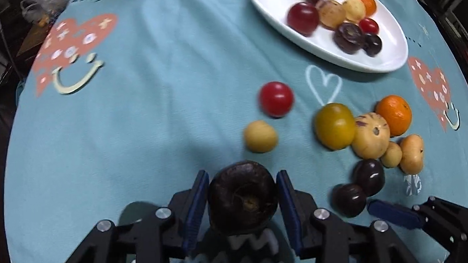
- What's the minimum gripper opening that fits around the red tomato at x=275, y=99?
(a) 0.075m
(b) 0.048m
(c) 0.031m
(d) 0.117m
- c
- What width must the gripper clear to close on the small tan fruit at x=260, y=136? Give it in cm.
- 2.6cm.
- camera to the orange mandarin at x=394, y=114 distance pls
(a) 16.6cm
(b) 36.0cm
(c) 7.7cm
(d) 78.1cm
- a
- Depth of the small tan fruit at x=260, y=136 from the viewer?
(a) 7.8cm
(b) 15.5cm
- b
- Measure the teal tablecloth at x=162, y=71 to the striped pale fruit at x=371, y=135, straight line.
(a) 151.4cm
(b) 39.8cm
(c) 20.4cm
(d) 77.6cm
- c
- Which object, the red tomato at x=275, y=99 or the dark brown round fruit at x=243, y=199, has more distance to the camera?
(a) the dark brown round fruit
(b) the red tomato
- b
